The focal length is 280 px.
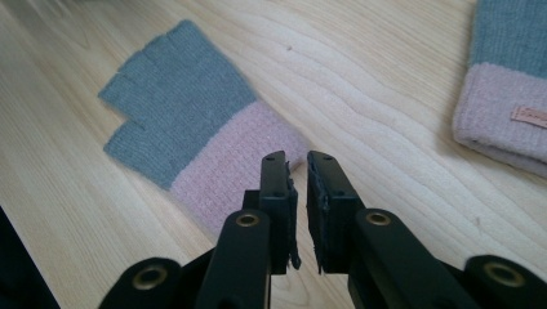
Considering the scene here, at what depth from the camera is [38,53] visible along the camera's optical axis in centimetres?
23.8

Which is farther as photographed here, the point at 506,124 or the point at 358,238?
the point at 506,124

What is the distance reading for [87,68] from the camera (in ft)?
0.74

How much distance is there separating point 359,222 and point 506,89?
154 mm

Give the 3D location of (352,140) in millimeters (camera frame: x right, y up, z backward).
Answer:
(52, 9, -182)

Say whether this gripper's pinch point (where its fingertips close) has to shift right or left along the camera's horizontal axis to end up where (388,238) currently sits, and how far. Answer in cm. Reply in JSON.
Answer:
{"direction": "right", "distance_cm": 1.8}

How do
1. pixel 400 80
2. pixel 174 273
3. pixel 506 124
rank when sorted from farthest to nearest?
pixel 400 80
pixel 506 124
pixel 174 273

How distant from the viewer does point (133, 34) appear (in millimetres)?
230

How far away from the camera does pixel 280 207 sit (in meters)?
0.08

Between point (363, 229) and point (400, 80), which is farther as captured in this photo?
point (400, 80)

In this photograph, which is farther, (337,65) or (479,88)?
(337,65)

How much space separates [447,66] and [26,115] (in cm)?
31.8

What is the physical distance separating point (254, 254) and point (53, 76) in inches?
10.20

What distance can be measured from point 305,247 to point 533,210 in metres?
0.13

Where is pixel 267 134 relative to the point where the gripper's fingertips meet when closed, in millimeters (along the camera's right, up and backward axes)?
(-12, 21, -61)

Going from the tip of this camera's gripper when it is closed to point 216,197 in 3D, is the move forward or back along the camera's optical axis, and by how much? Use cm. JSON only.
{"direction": "forward", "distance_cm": 5.3}

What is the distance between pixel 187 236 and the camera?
6.99 inches

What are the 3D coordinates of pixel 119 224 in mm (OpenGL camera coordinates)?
(-102, -46, -186)

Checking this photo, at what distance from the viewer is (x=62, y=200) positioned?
197 millimetres

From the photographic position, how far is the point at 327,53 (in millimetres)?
202

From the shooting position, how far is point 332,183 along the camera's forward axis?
0.08 metres

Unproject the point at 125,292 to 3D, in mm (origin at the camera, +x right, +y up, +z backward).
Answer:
(-28, -26, -53)

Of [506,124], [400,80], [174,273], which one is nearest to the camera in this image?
[174,273]

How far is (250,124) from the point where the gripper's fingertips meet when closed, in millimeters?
73

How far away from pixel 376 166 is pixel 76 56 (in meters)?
0.25

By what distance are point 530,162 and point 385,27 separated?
12.4 centimetres

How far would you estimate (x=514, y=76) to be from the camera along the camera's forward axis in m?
0.16
